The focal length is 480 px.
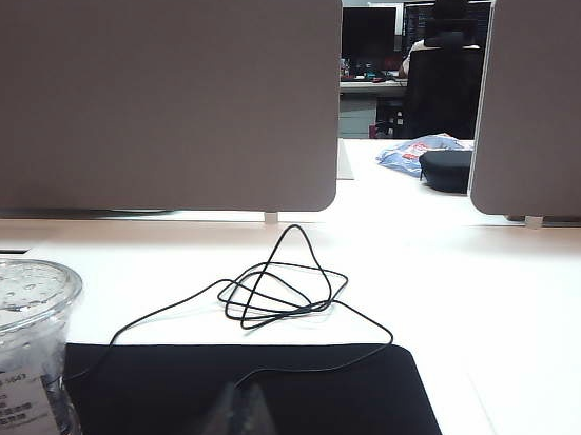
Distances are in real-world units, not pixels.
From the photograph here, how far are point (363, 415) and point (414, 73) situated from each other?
305.0 cm

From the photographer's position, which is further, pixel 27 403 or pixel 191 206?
pixel 191 206

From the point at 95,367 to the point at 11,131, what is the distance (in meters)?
0.475

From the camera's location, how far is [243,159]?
2.340 ft

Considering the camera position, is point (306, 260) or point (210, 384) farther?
point (306, 260)

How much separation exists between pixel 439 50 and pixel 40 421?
10.267ft

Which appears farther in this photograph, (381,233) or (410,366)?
(381,233)

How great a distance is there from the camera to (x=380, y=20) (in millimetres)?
3658

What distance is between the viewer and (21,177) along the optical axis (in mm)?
745

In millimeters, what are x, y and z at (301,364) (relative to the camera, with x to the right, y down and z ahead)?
(9, 126, 409)

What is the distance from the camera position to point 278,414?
0.354 meters

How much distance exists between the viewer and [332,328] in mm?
472

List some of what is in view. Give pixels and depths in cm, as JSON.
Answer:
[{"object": "coffee cup", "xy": [10, 380], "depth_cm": 26.2}]

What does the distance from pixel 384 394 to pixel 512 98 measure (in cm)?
47.9

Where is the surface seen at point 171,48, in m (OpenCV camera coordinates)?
(-0.164, -0.233, 0.665)

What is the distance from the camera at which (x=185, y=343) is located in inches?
17.60

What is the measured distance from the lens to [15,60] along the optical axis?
0.682 metres

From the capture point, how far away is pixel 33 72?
686 millimetres
